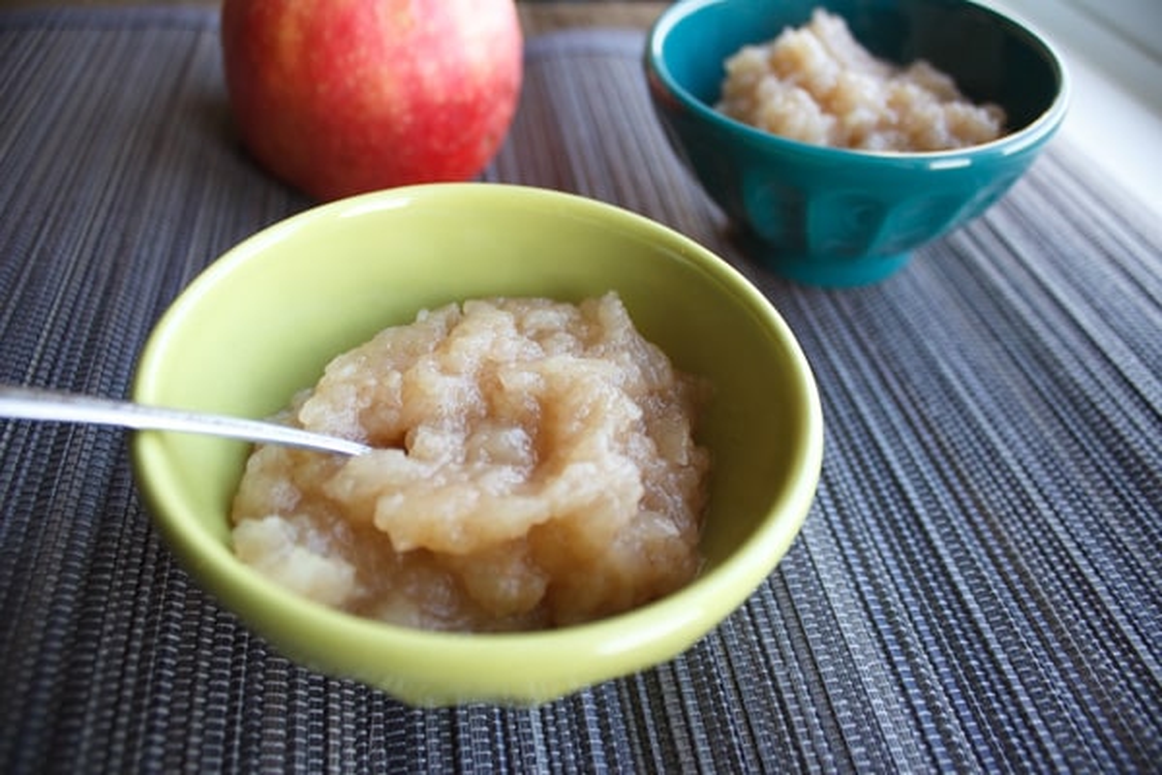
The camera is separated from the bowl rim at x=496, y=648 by 23.7 cm.
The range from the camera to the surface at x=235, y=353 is 29.6 cm.
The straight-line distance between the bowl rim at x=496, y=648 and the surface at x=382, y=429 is 6.8 cm.
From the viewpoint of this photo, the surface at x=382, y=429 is 29.0 cm away.
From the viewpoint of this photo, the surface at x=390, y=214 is 31.7 cm away.
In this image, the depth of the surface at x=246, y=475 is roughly 28.0 cm.
